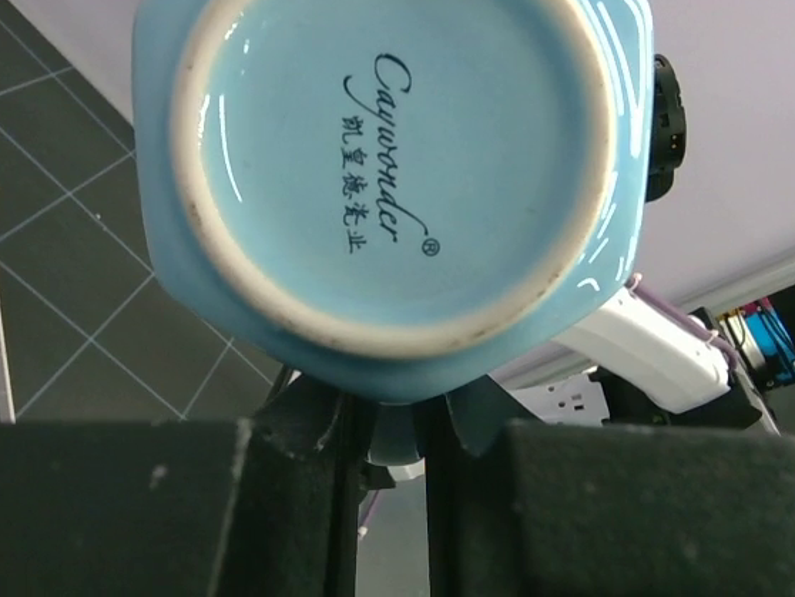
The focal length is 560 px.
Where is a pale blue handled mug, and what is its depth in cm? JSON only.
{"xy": [392, 106], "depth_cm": 7.6}
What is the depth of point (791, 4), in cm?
54.5
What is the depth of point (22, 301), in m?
0.453
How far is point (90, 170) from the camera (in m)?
0.569
